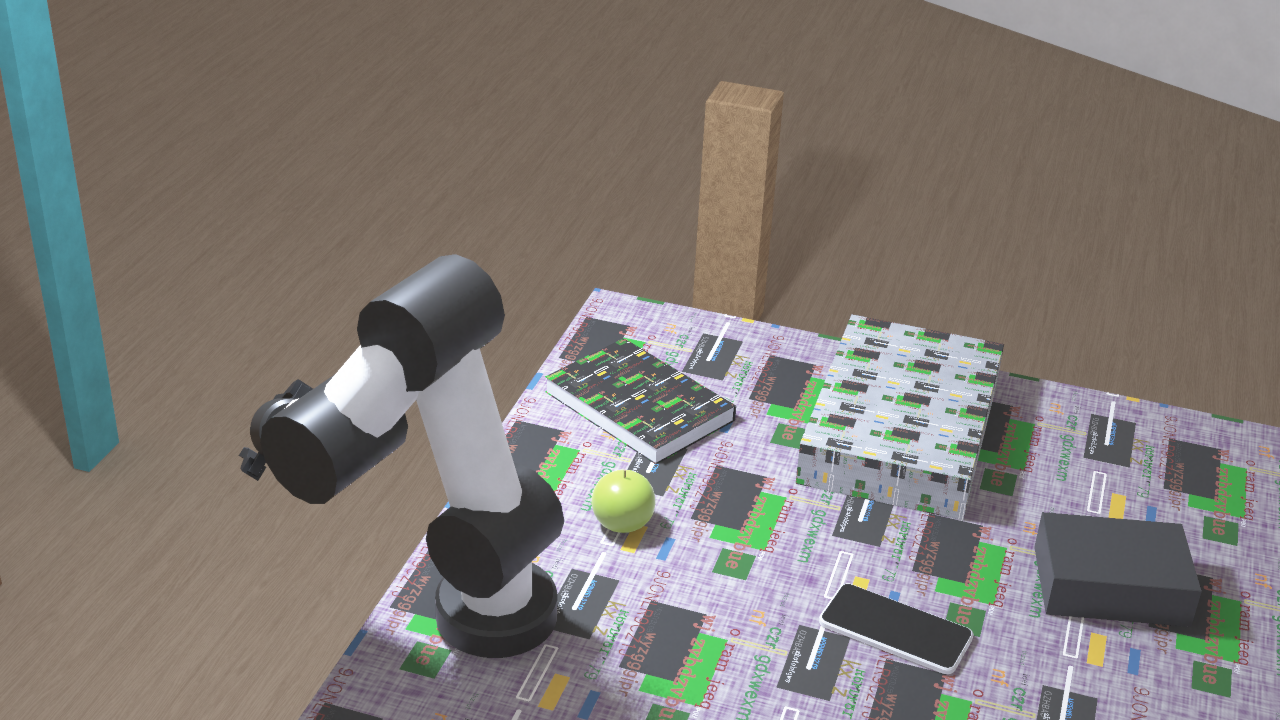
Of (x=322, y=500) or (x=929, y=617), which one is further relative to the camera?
(x=929, y=617)

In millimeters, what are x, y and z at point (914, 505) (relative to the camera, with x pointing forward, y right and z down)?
(1835, 299, 158)

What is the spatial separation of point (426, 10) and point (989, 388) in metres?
3.031

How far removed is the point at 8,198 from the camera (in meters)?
3.657

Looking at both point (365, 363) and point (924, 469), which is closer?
point (365, 363)

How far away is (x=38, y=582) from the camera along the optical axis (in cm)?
263.6

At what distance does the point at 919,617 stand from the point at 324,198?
233.3 centimetres

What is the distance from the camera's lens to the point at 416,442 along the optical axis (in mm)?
2978

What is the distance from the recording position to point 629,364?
2014 mm

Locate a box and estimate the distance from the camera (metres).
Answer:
(901, 417), 1.885 metres

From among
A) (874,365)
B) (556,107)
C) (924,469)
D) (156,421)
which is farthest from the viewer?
(556,107)

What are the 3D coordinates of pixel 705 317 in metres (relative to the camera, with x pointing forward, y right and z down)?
(2.151, 0.084, -0.054)

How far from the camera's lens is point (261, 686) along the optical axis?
8.095ft

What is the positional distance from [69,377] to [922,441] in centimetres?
154.4

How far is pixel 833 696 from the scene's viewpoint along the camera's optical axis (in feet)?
5.239

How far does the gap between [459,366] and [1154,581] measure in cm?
72.8

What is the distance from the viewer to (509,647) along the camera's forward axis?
1612mm

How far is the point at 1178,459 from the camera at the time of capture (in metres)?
1.935
